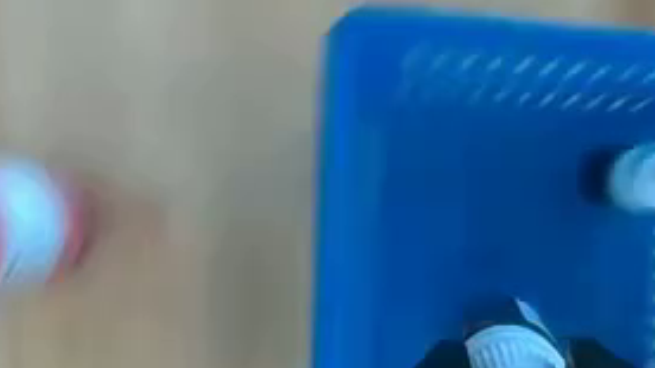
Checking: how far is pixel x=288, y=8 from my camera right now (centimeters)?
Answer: Looks like 24.1 centimeters.
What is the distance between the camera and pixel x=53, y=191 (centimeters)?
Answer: The depth is 22.1 centimeters.
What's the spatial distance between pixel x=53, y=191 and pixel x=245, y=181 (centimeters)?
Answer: That's roughly 5.2 centimeters.
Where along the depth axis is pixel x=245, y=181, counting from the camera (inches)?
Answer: The depth is 9.4 inches.
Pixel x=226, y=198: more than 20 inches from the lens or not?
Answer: no
